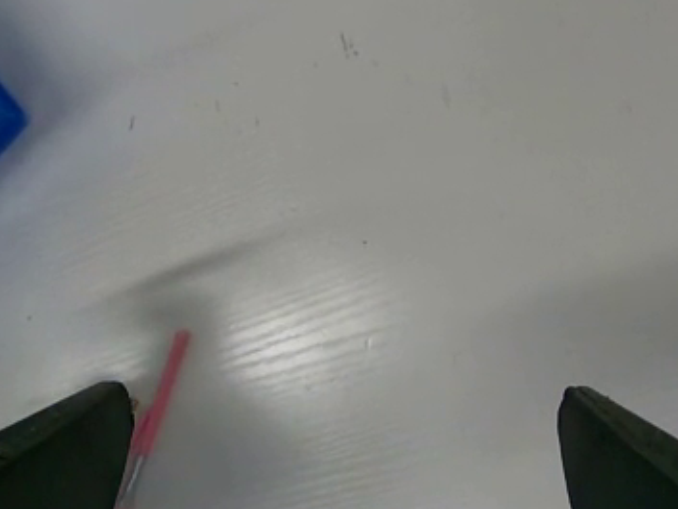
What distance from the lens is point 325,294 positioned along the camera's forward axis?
0.37 meters

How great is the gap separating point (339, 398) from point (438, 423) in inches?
1.95

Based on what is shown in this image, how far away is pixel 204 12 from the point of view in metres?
0.39

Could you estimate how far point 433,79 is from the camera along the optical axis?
1.181ft

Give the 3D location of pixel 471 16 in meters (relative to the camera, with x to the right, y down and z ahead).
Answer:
(0.062, -0.111, 0.357)

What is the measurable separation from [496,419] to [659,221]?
0.12 m

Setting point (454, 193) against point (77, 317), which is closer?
point (454, 193)

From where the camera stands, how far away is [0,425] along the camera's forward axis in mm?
402

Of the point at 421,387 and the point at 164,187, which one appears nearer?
the point at 421,387

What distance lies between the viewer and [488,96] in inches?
13.92

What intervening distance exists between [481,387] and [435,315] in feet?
0.13

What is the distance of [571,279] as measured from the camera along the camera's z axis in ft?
1.12

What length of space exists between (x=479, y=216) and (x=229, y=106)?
135 millimetres

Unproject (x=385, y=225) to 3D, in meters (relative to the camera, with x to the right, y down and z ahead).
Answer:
(0.022, -0.013, 0.361)

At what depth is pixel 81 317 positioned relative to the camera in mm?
394

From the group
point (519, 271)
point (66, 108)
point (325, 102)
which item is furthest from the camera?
point (66, 108)

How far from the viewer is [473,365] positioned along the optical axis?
348 mm

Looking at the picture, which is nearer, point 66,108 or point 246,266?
point 246,266

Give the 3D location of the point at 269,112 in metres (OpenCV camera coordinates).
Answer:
(-0.034, -0.069, 0.377)

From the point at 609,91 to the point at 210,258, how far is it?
0.20 m

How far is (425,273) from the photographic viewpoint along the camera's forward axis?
0.36 m

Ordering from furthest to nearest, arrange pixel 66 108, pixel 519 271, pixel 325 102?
1. pixel 66 108
2. pixel 325 102
3. pixel 519 271

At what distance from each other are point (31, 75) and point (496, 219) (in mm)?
253
